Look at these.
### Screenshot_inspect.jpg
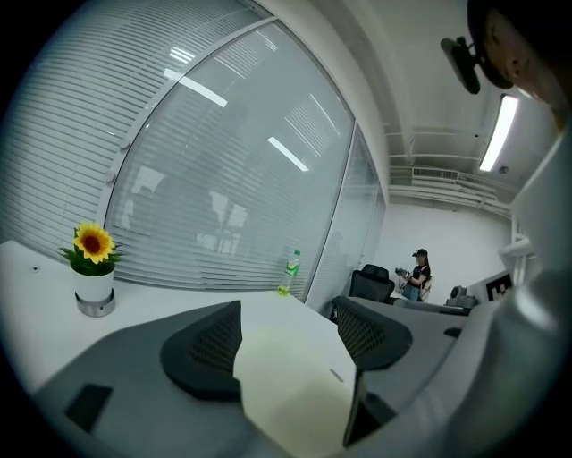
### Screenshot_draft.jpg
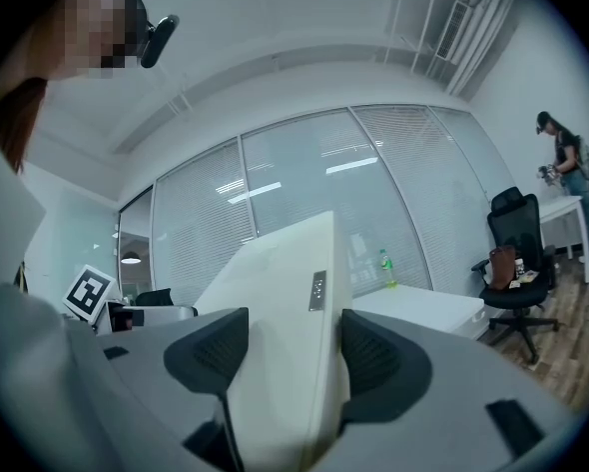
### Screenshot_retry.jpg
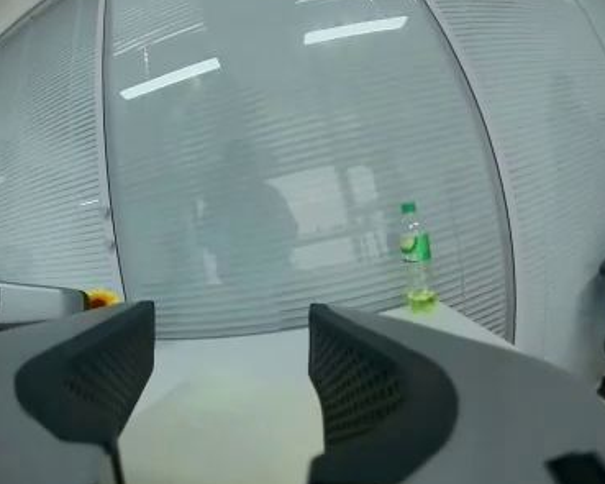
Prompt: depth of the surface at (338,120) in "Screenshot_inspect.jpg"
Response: 84.8 cm

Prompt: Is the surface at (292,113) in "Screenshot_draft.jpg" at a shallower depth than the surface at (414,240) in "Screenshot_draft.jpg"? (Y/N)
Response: N

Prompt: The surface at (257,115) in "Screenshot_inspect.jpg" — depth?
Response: 46.1 cm

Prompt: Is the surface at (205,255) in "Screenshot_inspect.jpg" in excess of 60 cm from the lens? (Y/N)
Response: N

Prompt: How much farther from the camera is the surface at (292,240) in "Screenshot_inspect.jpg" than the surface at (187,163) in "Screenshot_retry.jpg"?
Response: 16.8 cm

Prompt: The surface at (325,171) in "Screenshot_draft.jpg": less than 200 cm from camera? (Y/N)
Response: Y

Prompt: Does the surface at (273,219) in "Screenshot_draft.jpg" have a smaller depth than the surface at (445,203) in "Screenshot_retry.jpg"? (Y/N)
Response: N

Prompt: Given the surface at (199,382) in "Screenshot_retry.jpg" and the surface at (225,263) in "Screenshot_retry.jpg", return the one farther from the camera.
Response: The surface at (225,263) in "Screenshot_retry.jpg"

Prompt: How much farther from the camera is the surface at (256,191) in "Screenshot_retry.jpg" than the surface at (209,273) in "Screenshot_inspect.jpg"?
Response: 13.5 cm

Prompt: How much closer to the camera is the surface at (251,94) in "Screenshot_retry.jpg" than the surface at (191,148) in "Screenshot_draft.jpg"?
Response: 74.4 cm

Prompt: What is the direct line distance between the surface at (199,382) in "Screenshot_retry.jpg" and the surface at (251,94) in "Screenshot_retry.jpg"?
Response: 69.3 cm

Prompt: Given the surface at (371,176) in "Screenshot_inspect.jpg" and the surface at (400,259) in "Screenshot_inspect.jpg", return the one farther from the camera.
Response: The surface at (400,259) in "Screenshot_inspect.jpg"

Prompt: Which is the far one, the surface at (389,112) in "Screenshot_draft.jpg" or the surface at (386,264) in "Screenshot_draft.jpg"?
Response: The surface at (389,112) in "Screenshot_draft.jpg"

